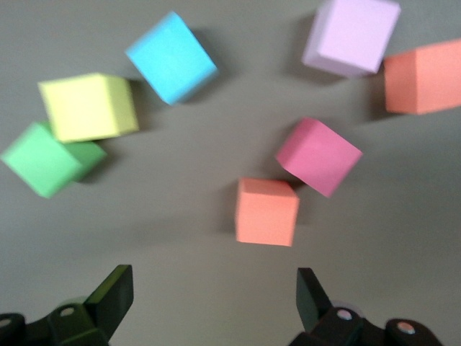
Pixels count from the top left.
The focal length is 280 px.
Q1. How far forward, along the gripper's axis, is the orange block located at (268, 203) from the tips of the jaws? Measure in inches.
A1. About 5.5 in along the axis.

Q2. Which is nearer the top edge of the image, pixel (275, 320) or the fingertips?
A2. The fingertips are closer to the top edge than pixel (275, 320).

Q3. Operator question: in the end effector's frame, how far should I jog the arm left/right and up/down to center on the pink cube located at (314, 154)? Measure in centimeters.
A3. It's 9.5 cm to the right and 7.3 cm up.

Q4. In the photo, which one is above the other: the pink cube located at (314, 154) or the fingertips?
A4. In the photo, the pink cube located at (314, 154) is above the fingertips.

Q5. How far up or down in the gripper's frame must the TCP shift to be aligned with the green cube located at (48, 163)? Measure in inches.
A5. You'd move 2.5 in up.

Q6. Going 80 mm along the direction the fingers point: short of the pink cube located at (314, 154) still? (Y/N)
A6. Y

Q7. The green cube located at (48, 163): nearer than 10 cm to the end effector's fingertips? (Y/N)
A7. N

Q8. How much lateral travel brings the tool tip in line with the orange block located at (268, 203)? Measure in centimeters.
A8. It comes to 4.8 cm to the right.

